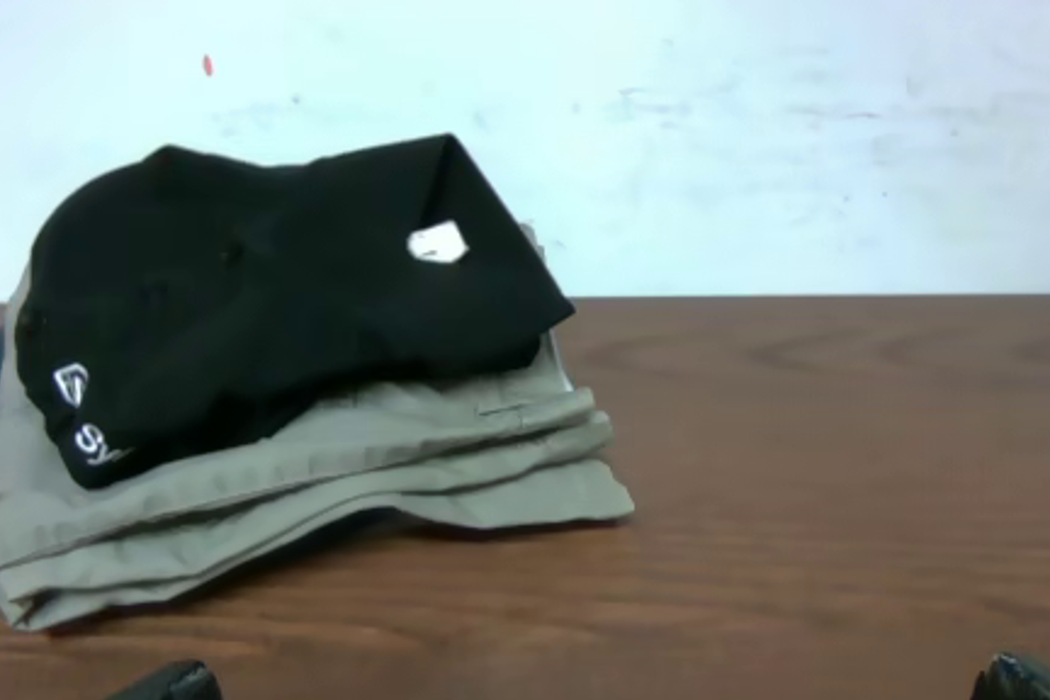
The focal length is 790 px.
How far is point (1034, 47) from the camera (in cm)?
53.9
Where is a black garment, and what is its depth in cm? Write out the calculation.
Pixel: (236, 295)
Edge pixels: (17, 349), (506, 211)
Apparent span = √((506 - 17)² + (349 - 211)²) = 508 px
Real span ≈ 23.0 cm
Distance from the camera = focal length · real span / apparent span = 790 · 23.0 / 508 = 35.8 cm
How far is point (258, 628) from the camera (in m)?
0.320
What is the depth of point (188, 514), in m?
0.309
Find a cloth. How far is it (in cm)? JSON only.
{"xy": [463, 453], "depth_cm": 35.6}
